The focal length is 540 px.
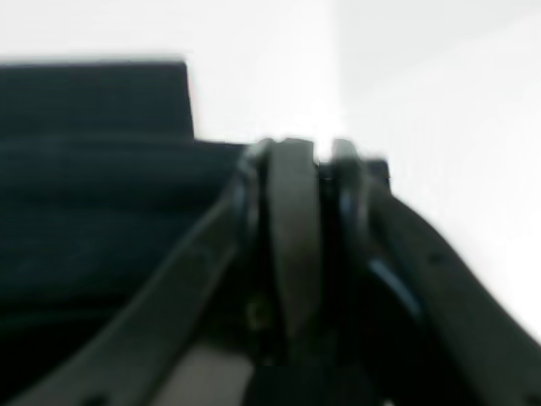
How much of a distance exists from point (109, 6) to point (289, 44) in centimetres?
8.6

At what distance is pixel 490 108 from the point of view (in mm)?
250

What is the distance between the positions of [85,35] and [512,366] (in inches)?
9.57

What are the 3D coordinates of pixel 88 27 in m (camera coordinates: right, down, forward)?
(-0.082, -0.080, 0.256)

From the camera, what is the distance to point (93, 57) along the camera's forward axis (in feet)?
0.816

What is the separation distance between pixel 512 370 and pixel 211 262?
0.153 feet

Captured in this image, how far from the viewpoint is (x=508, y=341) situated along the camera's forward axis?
6.4cm

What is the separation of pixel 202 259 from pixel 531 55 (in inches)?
9.62

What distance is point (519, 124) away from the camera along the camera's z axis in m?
0.247

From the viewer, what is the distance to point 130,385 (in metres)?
0.062

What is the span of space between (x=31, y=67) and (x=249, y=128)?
92 millimetres

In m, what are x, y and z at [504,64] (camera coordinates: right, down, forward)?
(0.118, -0.070, 0.261)

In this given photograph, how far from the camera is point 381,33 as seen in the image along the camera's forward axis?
26.4 centimetres

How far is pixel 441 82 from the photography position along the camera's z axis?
0.834 ft

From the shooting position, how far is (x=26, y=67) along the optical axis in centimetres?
23.1

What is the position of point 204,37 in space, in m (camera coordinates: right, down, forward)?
(-0.030, -0.077, 0.257)

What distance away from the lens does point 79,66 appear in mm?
236

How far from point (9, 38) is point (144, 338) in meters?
0.225
